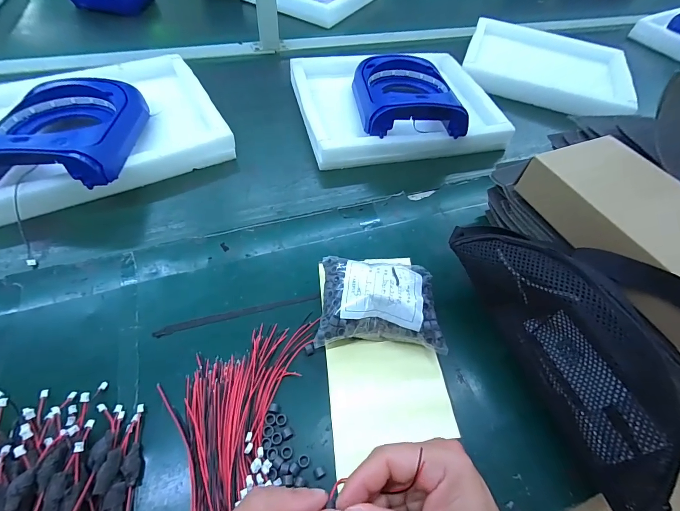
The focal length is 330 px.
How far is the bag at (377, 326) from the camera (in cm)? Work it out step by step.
Endpoints: (306, 348), (447, 348)
True size ≈ 15.7 cm
Size in pixels = 447 - 306 = 141 px
Depth = focal length × true size / size in pixels = 330 × 15.7 / 141 = 36.7 cm
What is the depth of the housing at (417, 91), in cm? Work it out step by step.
Endpoints: (357, 109), (466, 109)
True size ≈ 19.1 cm
Size in pixels = 466 - 357 = 109 px
Depth = focal length × true size / size in pixels = 330 × 19.1 / 109 = 57.8 cm
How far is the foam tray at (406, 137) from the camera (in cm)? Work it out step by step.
Endpoints: (307, 134), (506, 117)
True size ≈ 38.4 cm
Size in pixels = √((506 - 307)² + (134 - 117)²) = 200 px
Depth = focal length × true size / size in pixels = 330 × 38.4 / 200 = 63.4 cm
